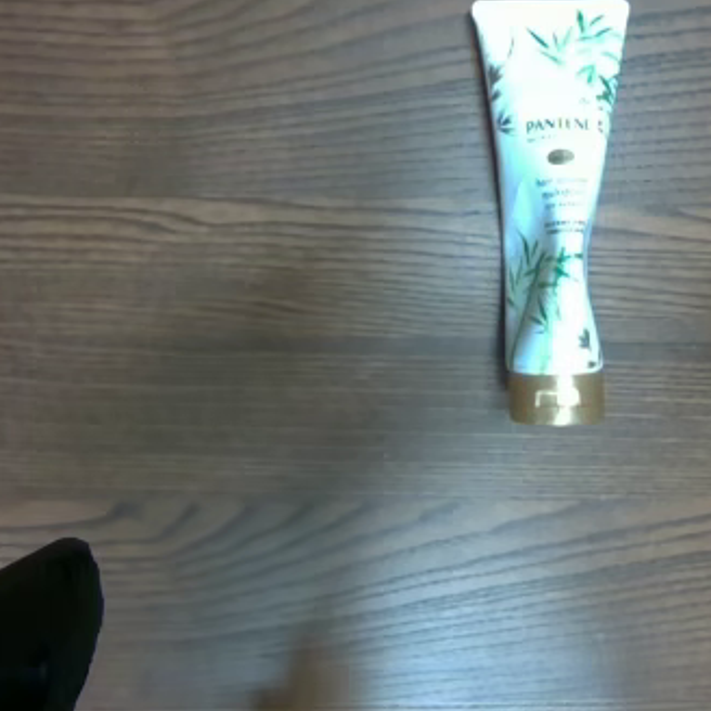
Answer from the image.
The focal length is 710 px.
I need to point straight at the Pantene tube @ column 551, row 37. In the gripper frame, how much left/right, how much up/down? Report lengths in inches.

Move the gripper 1.9 in to the right and 2.0 in up.

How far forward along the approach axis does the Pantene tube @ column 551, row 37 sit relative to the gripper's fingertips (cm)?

Roughly 30.2 cm.

